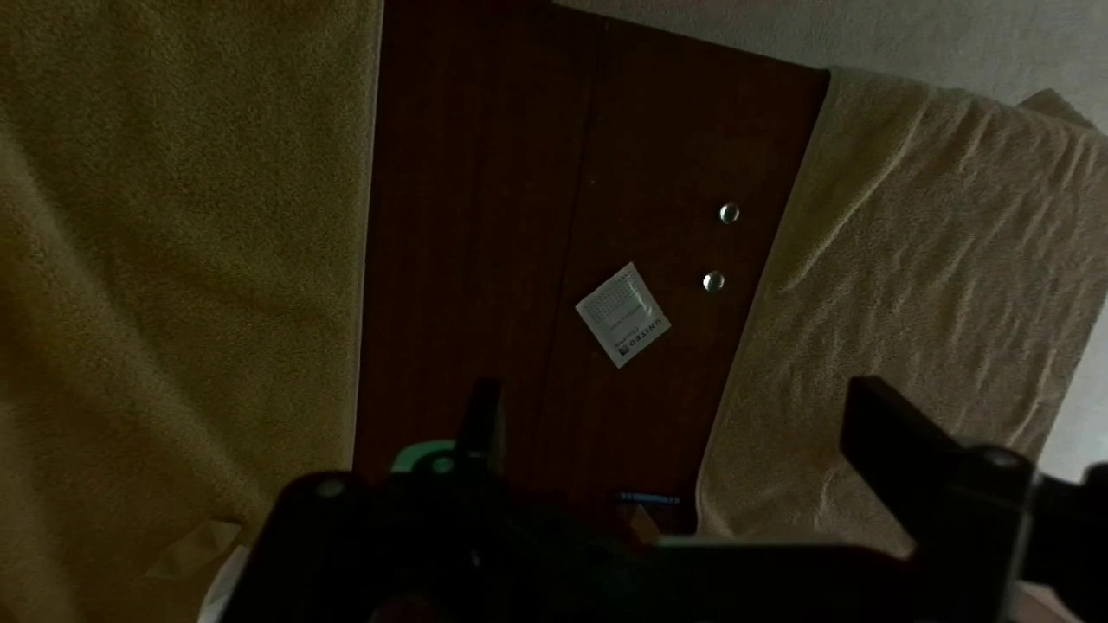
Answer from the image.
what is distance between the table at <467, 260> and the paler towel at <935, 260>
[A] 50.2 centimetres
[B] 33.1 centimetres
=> A
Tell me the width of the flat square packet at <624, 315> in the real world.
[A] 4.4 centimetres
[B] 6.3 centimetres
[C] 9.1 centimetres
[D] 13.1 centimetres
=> B
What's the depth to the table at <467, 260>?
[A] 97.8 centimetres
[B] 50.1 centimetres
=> B
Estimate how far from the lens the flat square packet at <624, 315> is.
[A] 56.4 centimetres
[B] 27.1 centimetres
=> A
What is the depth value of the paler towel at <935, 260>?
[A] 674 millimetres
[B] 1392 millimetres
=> A
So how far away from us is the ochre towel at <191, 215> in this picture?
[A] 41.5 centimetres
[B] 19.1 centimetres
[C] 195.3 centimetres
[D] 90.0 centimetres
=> A
